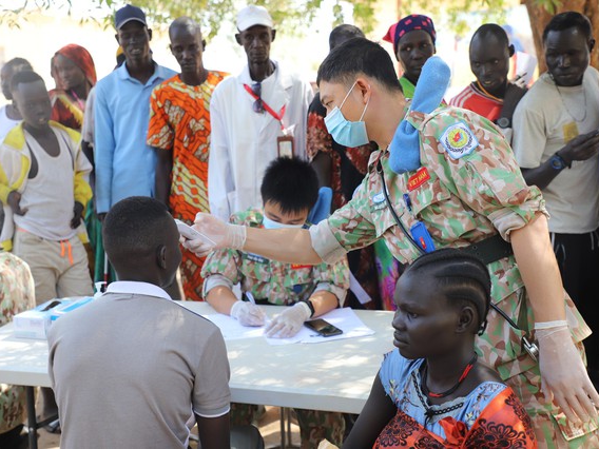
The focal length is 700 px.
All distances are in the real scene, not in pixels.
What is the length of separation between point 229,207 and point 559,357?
8.93 feet

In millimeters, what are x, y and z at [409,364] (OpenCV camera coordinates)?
(306, 388, 1953)

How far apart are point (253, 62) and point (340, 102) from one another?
218 centimetres

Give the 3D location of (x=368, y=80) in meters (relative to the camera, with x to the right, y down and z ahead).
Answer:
(0.21, -0.44, 2.14)

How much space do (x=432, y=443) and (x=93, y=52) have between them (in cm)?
1353

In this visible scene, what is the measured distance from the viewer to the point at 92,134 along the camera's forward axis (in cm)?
474

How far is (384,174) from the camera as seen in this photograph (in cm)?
219

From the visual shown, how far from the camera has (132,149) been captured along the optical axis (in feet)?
14.8

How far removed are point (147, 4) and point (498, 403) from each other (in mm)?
5078

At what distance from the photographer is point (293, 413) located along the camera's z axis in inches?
162

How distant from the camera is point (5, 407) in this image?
2910mm

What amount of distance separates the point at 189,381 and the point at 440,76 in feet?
3.68

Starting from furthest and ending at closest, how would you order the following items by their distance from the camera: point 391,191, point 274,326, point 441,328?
point 274,326
point 391,191
point 441,328

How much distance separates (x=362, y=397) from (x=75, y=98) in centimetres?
384

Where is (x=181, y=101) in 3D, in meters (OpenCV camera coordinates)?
(-0.73, -0.77, 4.38)

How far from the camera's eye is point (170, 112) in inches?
172

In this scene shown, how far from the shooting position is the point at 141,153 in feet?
14.8

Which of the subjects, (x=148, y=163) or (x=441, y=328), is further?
(x=148, y=163)

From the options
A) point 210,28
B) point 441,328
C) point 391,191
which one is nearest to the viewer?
point 441,328

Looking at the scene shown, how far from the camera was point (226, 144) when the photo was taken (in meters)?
4.30

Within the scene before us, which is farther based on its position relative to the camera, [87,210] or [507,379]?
[87,210]

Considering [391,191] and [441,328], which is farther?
[391,191]

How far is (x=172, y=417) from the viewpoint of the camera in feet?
6.60
